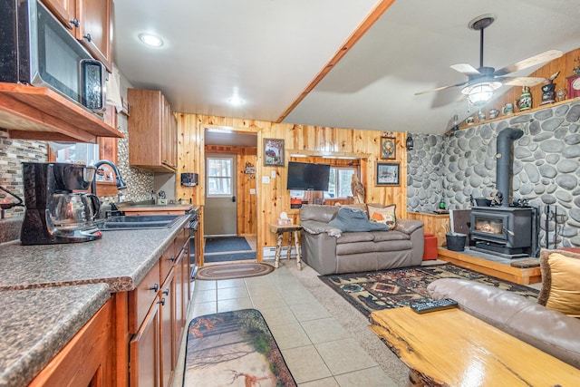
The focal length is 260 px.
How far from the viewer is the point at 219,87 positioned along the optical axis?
3.03 meters

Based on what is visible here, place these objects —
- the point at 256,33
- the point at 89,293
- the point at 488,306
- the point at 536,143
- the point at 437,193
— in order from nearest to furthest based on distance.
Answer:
1. the point at 89,293
2. the point at 488,306
3. the point at 256,33
4. the point at 536,143
5. the point at 437,193

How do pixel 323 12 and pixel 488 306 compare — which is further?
pixel 323 12

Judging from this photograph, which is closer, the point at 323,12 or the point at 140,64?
the point at 323,12

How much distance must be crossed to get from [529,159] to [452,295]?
4160mm

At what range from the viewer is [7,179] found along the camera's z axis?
124cm

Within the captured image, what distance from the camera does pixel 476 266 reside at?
151 inches

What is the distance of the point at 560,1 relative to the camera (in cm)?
279

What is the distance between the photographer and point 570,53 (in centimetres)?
363

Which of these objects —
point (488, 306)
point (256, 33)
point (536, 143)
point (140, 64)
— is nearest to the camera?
point (488, 306)

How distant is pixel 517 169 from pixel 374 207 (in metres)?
2.33

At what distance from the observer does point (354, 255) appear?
3635mm

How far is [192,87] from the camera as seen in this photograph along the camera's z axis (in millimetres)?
3033

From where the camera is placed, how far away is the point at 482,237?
414 cm

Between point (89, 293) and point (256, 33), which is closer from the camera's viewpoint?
point (89, 293)

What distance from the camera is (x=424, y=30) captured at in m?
2.97

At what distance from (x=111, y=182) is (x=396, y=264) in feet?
12.1

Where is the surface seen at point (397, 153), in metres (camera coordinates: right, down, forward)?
(2.15, -0.80, 5.21)

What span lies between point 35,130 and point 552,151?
222 inches

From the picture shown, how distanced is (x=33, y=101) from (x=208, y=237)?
5.78 metres

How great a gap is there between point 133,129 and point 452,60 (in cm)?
414

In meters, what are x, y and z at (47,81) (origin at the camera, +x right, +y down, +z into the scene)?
(-0.81, -0.38, 0.87)

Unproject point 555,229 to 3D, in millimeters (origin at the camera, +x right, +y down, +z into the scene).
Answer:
(3803, 520, 3727)
